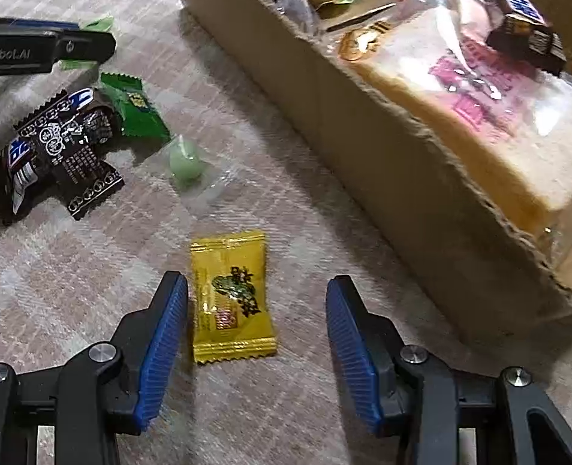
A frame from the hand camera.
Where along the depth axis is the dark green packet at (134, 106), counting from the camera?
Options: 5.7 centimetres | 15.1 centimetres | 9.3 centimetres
15.1 centimetres
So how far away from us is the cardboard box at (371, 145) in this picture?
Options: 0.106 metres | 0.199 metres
0.106 metres
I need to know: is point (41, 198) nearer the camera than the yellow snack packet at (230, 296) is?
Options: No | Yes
No
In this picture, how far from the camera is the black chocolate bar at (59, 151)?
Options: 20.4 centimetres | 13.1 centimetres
13.1 centimetres
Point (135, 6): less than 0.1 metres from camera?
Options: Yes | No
No
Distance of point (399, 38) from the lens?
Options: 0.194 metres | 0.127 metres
0.127 metres
